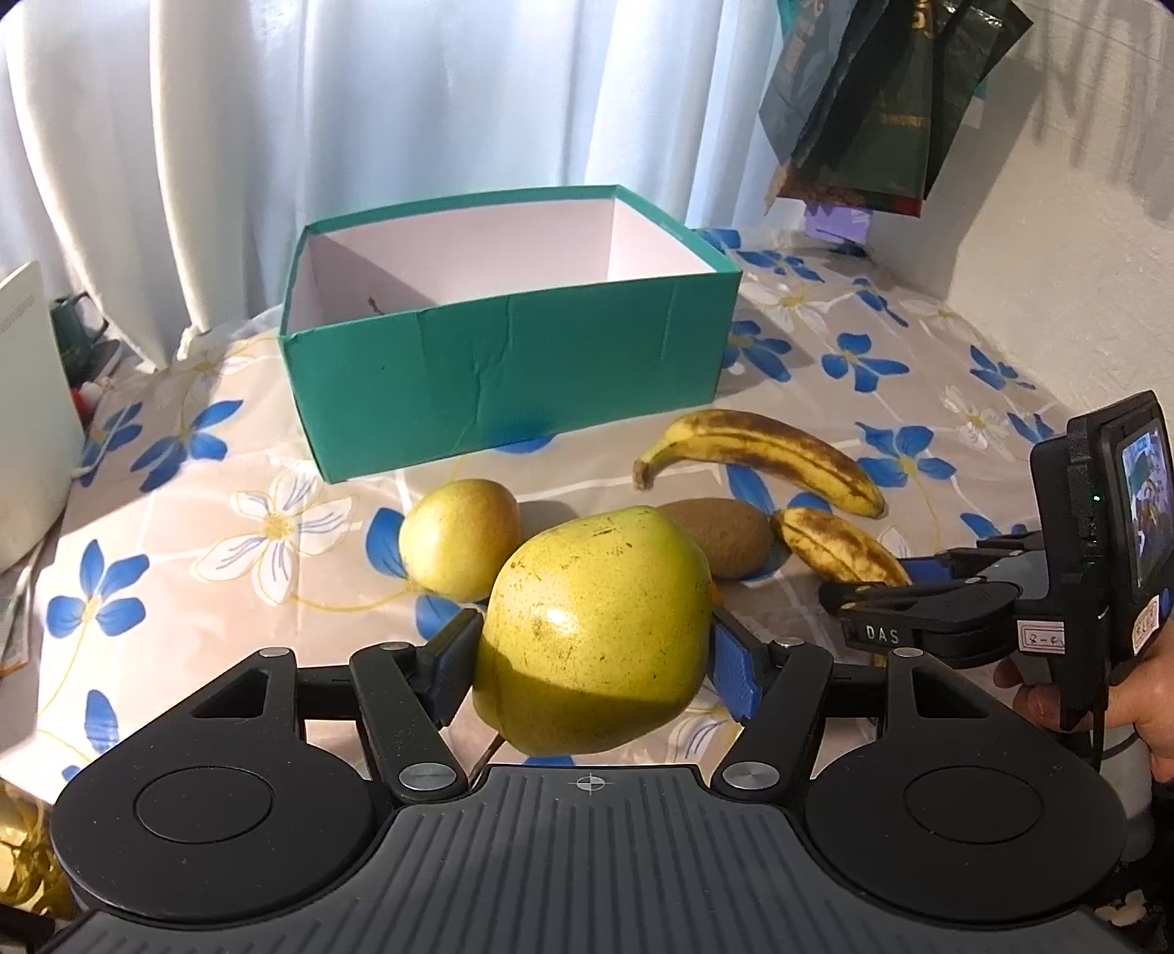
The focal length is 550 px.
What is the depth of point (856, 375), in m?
0.46
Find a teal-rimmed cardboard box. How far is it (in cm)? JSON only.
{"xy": [462, 323], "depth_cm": 28.2}
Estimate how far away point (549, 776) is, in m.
0.06
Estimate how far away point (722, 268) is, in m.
0.35
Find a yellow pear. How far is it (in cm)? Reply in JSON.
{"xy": [593, 650], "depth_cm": 11.2}
